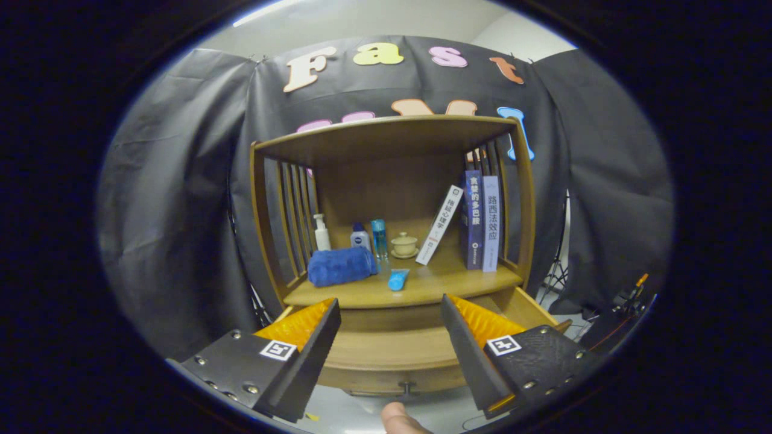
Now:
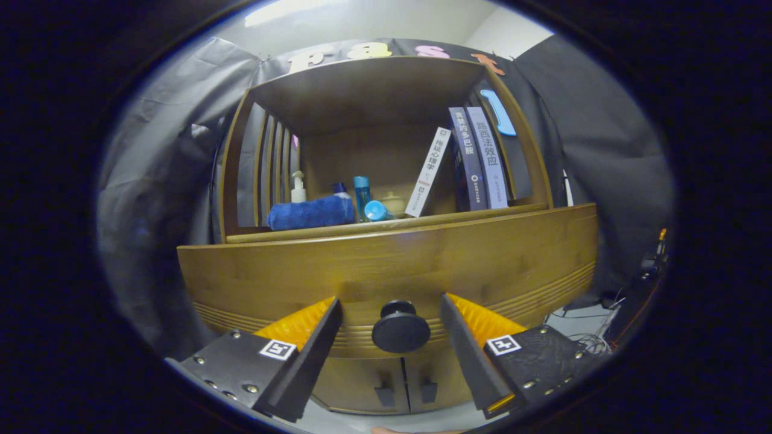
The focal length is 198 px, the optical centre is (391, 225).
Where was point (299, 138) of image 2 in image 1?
[313, 170]
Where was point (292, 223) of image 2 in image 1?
[328, 277]
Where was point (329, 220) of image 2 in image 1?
[357, 274]
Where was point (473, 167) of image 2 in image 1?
[476, 235]
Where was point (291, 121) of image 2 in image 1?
[303, 161]
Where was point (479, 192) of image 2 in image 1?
[476, 256]
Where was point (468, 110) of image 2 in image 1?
[483, 179]
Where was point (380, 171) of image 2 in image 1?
[395, 204]
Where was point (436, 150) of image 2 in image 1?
[447, 210]
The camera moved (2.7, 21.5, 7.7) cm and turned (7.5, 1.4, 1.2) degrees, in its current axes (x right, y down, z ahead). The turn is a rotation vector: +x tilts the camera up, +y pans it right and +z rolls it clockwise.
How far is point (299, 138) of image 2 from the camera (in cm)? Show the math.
In image 1: (313, 170)
Lens distortion: too large to triangulate
Depth by eye ≈ 57.9 cm
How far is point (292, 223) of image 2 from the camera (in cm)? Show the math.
In image 1: (328, 277)
Lens distortion: too large to triangulate
Depth by eye ≈ 33.4 cm
